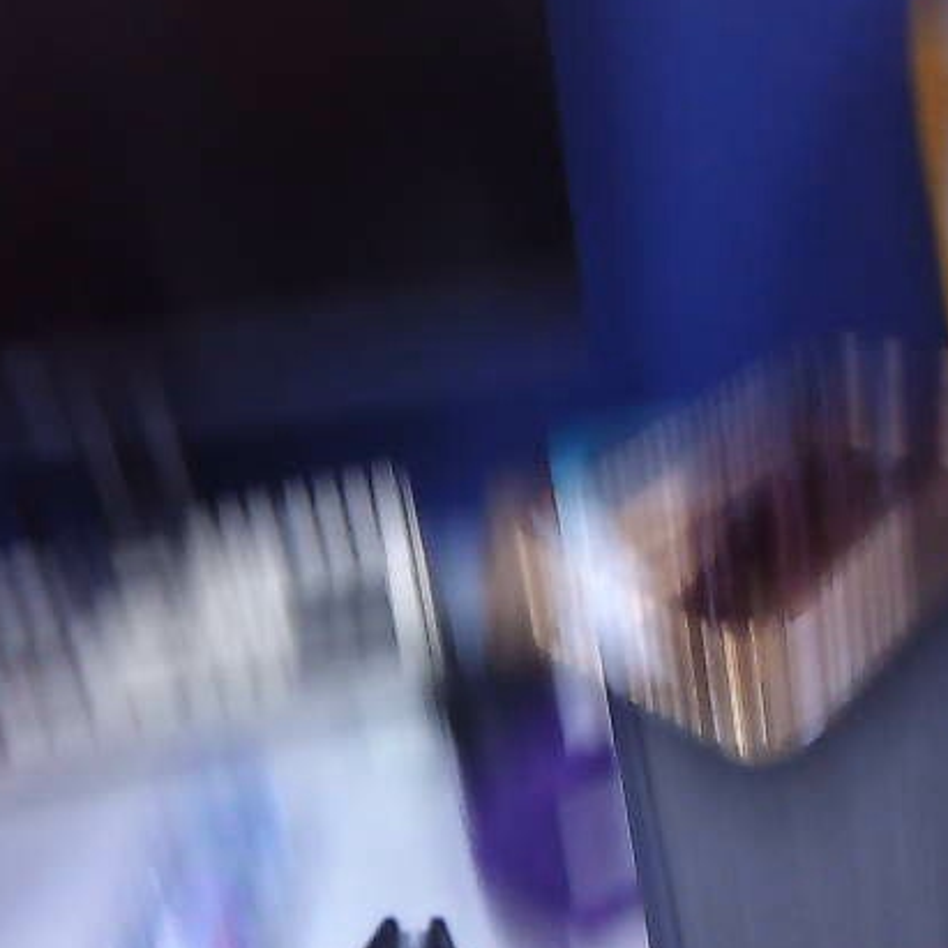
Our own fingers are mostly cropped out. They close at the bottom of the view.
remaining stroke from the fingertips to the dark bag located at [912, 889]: 0.17 m.
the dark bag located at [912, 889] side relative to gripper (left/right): Right.
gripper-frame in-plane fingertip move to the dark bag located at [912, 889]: 0.14 m right, 0.20 m down.
